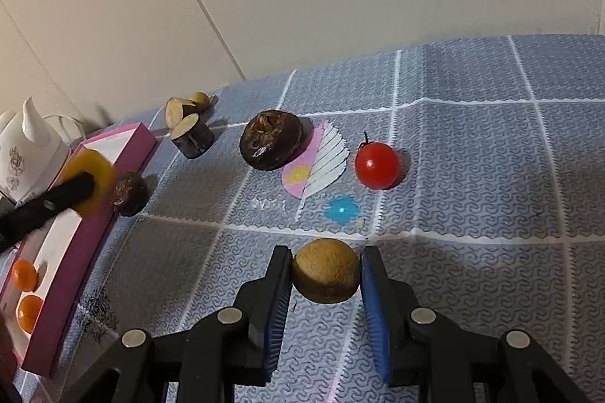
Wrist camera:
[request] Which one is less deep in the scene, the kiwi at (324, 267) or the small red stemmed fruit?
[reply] the kiwi
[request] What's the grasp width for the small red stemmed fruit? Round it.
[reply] approx. 3 cm
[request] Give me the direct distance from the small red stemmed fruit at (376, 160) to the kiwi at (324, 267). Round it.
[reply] approx. 8 cm
